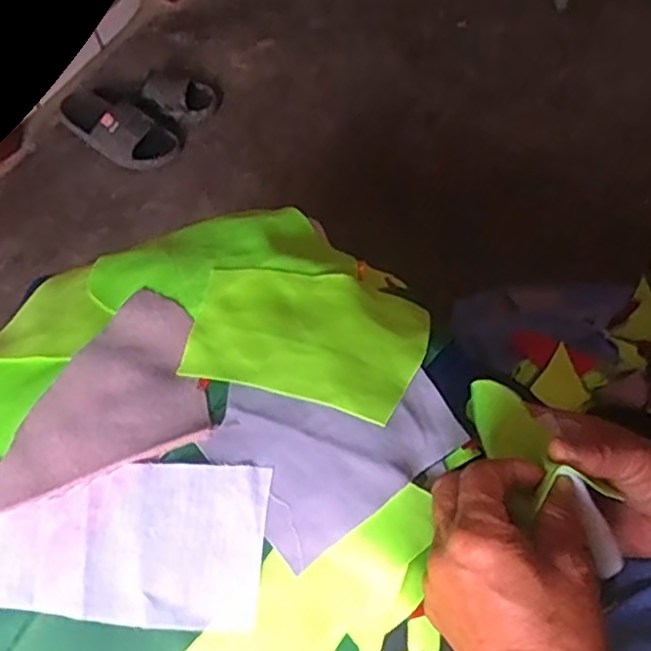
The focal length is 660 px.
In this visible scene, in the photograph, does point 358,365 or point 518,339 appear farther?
point 518,339

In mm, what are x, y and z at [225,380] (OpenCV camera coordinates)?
(-58, 32, 389)

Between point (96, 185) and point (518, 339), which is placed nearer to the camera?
point (518, 339)

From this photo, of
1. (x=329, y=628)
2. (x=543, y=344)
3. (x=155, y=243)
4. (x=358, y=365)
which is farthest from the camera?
(x=543, y=344)

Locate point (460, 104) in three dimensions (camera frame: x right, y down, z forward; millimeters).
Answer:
(294, -481, 1449)

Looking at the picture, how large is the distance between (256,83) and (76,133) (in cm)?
38.9

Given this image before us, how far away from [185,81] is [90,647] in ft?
4.179

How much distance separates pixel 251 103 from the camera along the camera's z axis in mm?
1421

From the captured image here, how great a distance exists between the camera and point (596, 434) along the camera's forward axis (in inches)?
15.38

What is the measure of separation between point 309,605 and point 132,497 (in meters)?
0.109

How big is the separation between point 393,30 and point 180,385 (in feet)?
4.738

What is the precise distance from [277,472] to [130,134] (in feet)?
3.542

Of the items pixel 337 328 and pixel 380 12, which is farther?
pixel 380 12

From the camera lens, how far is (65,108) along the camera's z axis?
51.39 inches

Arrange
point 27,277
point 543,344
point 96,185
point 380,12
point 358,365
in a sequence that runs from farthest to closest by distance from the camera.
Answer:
point 380,12 → point 96,185 → point 27,277 → point 543,344 → point 358,365

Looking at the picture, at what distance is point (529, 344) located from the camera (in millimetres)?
878

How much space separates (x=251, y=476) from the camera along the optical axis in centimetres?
35.6

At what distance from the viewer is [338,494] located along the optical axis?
0.356 m

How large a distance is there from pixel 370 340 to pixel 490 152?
113.8 cm

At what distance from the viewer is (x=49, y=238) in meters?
1.186

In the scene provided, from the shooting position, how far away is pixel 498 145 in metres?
1.432

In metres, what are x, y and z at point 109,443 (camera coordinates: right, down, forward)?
(-0.119, 0.065, 0.367)

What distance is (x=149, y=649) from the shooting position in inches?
13.12
